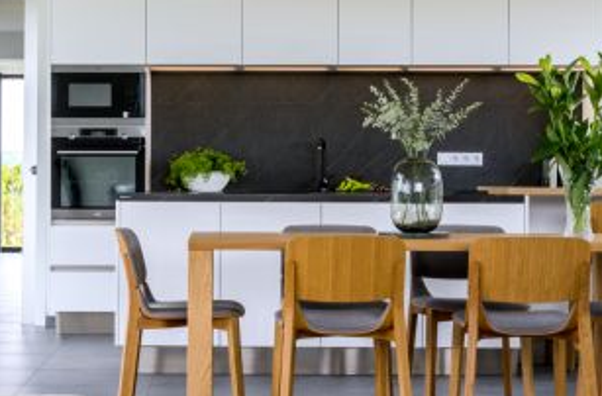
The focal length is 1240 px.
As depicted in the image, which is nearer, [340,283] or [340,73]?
[340,283]

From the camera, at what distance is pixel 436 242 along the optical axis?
489 cm

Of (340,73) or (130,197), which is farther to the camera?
(340,73)

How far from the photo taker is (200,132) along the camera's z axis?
860 centimetres

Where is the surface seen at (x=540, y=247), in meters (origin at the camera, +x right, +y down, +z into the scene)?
(0.85, 0.18, 4.53)

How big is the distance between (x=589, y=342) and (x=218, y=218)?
2472mm

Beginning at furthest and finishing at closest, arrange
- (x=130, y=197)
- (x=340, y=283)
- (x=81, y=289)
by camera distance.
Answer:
(x=81, y=289) → (x=130, y=197) → (x=340, y=283)

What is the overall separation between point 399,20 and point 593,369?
4101mm

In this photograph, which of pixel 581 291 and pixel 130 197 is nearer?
pixel 581 291

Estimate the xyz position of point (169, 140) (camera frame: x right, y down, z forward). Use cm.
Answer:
(-92, -40, 858)

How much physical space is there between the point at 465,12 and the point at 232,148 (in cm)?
181

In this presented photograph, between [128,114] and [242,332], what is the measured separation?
2496 millimetres

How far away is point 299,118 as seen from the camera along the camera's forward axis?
868 centimetres

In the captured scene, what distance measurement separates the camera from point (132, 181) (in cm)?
825

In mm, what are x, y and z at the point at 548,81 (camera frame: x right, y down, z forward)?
(1011, -481, 5257)

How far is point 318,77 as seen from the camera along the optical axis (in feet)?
28.4

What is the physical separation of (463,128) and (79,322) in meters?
2.97

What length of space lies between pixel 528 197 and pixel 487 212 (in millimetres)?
236

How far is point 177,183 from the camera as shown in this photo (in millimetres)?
8288

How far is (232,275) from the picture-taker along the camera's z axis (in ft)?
20.4

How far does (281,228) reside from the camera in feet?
22.0

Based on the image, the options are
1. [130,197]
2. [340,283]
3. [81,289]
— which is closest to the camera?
[340,283]

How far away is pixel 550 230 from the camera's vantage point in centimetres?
681
